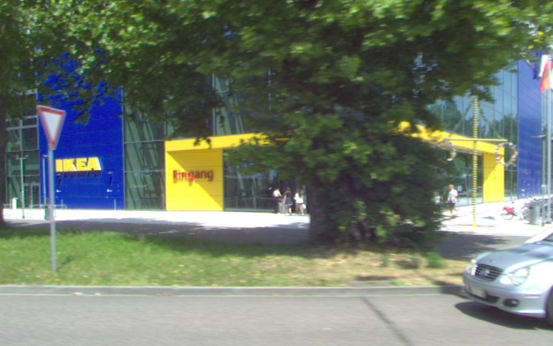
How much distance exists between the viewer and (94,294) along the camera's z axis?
900 cm

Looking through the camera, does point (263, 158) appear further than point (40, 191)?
No

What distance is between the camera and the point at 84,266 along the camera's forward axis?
429 inches

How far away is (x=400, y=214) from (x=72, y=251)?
7.54 m

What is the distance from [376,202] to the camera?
483 inches

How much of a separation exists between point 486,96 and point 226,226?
17260 millimetres

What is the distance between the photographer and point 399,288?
8.99 meters

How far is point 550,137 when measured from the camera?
87.1ft

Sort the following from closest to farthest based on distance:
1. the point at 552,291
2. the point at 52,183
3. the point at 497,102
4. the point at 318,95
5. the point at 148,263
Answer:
the point at 552,291, the point at 148,263, the point at 318,95, the point at 497,102, the point at 52,183

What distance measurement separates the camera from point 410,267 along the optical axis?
1083cm

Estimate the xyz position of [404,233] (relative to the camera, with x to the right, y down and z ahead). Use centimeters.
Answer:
(309, 140, 1300)

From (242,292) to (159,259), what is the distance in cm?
314

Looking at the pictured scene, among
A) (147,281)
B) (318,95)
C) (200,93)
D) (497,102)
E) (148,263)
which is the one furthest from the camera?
(200,93)

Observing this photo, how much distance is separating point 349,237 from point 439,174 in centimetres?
264

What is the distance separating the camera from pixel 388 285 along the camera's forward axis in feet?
29.7

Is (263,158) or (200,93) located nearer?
(263,158)

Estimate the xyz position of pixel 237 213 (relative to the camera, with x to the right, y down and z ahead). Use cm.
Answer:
(-260, 267, 3727)

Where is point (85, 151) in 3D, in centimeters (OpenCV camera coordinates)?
(-1608, -172, 4757)

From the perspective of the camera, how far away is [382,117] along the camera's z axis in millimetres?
11458

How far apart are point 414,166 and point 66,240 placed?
391 inches

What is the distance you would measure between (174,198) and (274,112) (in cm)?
3052

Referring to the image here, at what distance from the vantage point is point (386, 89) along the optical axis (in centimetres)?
1184
